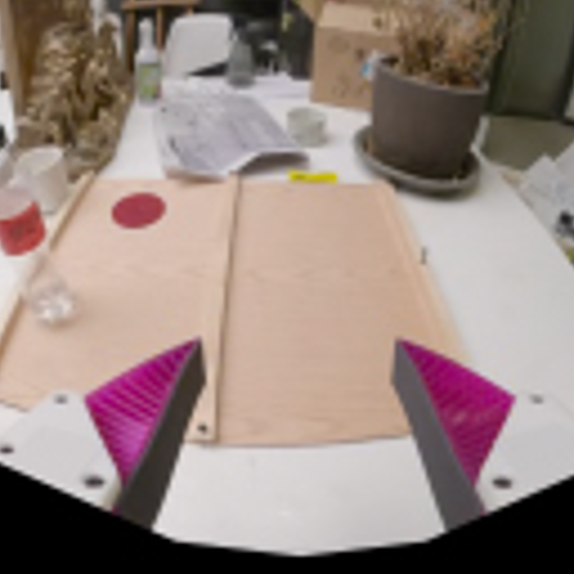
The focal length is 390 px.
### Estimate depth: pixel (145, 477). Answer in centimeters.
Approximately 8.7 cm.

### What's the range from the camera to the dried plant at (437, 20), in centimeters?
Approximately 54.6 cm.

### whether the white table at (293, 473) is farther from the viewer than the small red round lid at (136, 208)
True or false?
False.

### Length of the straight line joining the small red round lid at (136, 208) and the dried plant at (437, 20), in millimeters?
Approximately 626 mm.

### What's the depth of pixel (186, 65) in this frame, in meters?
Approximately 1.554 m.

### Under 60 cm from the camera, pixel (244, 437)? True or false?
True.

